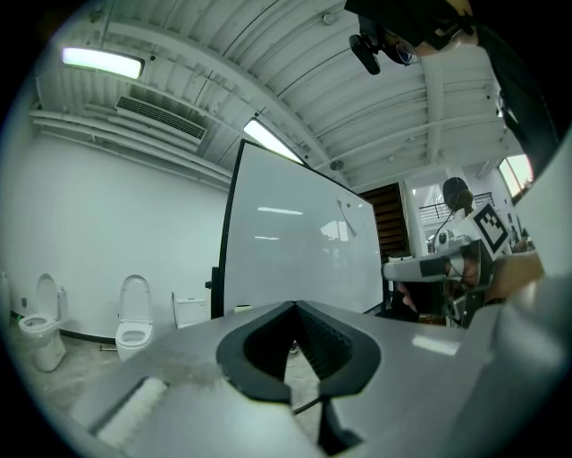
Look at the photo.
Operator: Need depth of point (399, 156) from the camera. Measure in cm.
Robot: approximately 159 centimetres
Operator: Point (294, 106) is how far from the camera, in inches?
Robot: approximately 47 inches
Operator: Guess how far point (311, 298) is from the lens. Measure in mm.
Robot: approximately 542 millimetres
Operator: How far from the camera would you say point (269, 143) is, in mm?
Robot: approximately 1381 millimetres
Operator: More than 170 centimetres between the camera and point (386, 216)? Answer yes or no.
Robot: yes
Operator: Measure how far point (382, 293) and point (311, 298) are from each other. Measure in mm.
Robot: approximately 760 millimetres
